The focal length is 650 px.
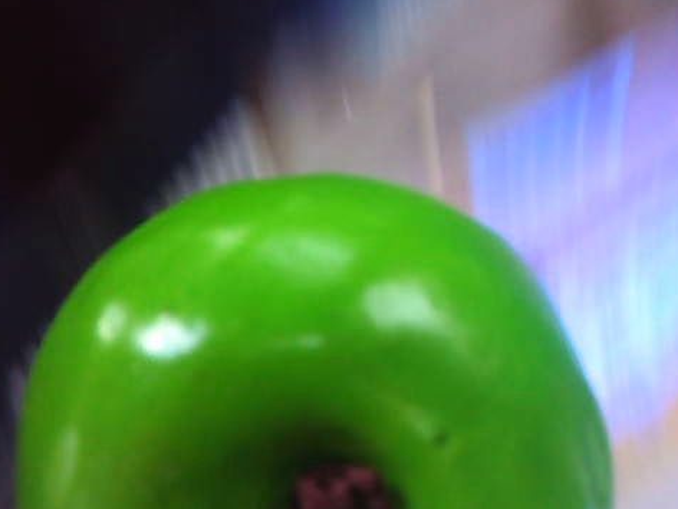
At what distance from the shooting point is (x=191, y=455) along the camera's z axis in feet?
0.210

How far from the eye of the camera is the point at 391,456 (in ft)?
0.211

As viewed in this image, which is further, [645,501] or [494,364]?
[645,501]

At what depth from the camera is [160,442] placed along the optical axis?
0.064 metres

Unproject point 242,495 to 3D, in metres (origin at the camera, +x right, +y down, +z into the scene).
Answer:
(-0.010, 0.024, 0.067)

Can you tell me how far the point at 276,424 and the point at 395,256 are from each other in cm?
2.1

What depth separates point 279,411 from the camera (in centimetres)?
6.5

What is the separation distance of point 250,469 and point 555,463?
3.1 centimetres

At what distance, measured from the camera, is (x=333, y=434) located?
66 mm

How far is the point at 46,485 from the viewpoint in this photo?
6.9 cm

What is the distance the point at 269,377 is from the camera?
0.211ft

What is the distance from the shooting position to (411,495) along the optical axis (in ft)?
0.211

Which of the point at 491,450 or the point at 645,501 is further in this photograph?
the point at 645,501

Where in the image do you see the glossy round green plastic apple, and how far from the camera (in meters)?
(316,416), 0.065 meters

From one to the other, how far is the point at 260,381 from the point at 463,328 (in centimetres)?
2.1

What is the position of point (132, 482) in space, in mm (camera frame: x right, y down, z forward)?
(-20, 22, 65)
